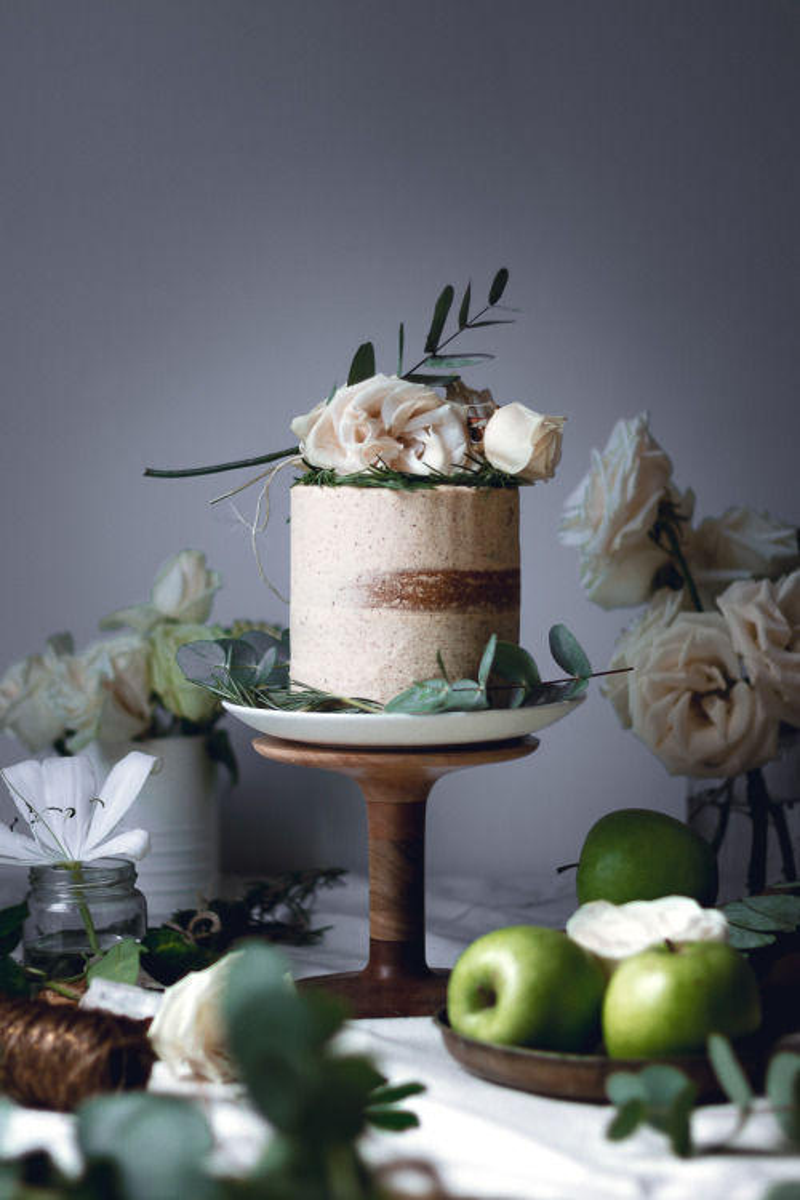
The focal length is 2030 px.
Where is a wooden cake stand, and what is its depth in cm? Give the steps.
Pixel: (394, 861)
Edge pixels: (391, 1015), (397, 749)
Apparent size = √((397 - 391)² + (1015 - 749)²) = 266 px
True size ≈ 16.5 cm
Depth = focal length · true size / apparent size = 2030 · 16.5 / 266 = 125.9 cm
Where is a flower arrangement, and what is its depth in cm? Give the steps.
Pixel: (420, 421)
Edge pixels: (144, 472), (564, 418)
Apparent size = √((564 - 144)² + (472 - 418)²) = 423 px
True size ≈ 25.2 cm
Depth = focal length · true size / apparent size = 2030 · 25.2 / 423 = 120.9 cm
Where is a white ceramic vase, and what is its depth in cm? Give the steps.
Pixel: (173, 821)
Edge pixels: (160, 738), (186, 908)
Apparent size = √((186 - 160)² + (908 - 738)²) = 172 px
True size ≈ 12.9 cm
Depth = focal length · true size / apparent size = 2030 · 12.9 / 172 = 152.2 cm
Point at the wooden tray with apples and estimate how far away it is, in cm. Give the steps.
Pixel: (581, 1066)
Edge pixels: (450, 1053), (760, 1076)
Apparent size = √((760 - 450)² + (1076 - 1053)²) = 311 px
True size ≈ 15.9 cm
Depth = focal length · true size / apparent size = 2030 · 15.9 / 311 = 103.8 cm
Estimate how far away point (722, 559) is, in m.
1.490
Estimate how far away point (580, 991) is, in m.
1.054
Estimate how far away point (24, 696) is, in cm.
151.3
